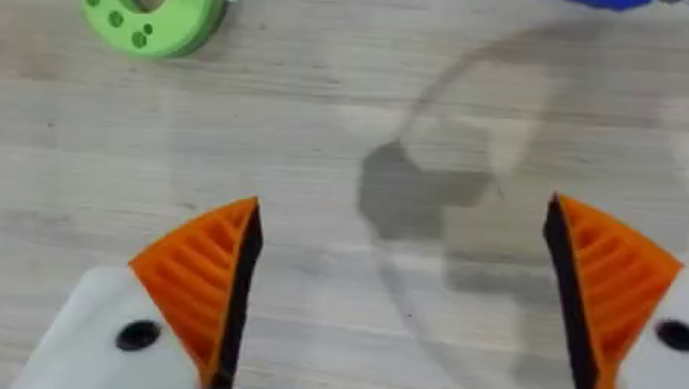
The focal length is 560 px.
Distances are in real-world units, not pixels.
What's the distance between the spot at (168, 110) and the spot at (312, 366)?
About 195 millimeters

Tell me the distance between the camera and the spot at (312, 286).
About 376 millimeters

Compute the norm of the vector from the spot at (312, 286) to the spot at (359, 2).
About 183 millimeters

